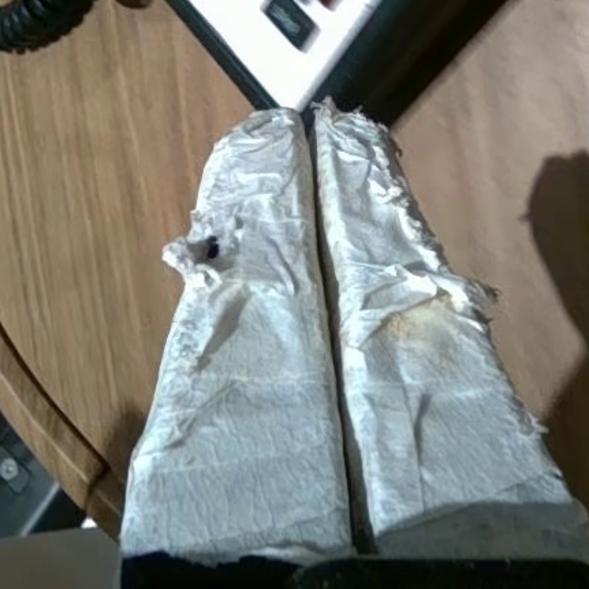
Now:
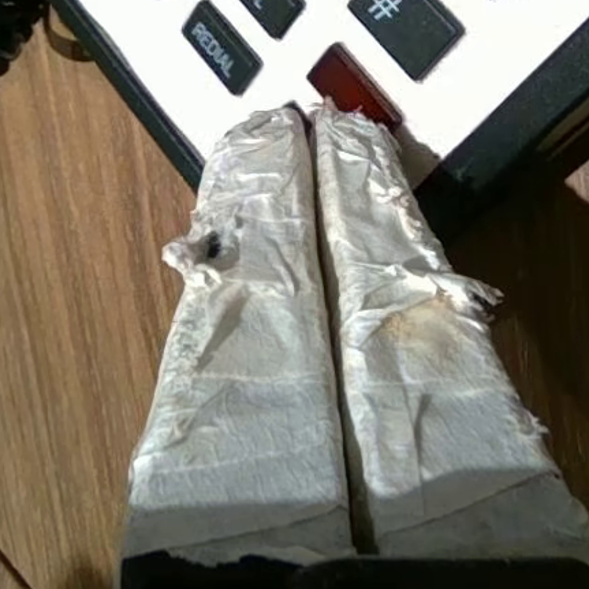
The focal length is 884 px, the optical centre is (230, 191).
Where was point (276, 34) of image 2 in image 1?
out of view
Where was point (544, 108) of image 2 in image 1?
out of view
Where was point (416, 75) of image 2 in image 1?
out of view
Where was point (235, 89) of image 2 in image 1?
out of view
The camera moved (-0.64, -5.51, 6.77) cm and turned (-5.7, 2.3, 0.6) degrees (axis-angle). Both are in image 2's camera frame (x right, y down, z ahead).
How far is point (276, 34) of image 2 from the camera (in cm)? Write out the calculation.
Match in image 1: out of view, so can't triangulate
Depth by eye ≈ 13.2 cm
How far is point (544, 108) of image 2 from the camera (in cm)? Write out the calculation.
Match in image 1: out of view, so can't triangulate
Depth by eye ≈ 10.7 cm
